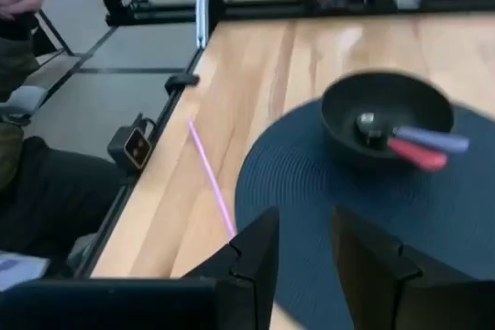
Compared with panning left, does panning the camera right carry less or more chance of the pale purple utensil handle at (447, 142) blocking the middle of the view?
More.
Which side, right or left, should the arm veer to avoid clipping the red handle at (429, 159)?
Left.
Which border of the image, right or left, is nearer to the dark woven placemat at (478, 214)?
Right.
